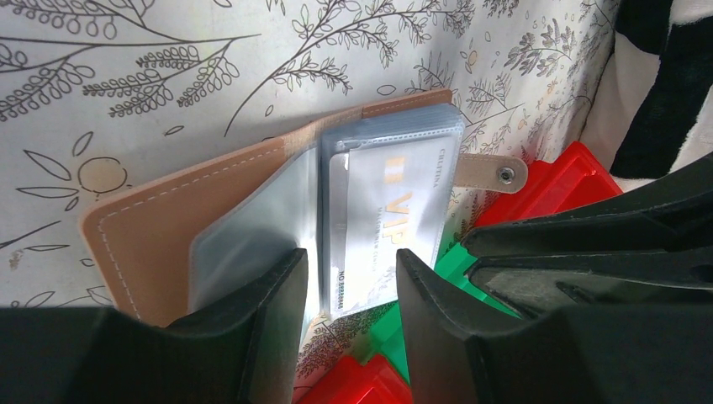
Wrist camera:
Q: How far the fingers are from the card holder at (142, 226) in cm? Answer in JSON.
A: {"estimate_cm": 8.1}
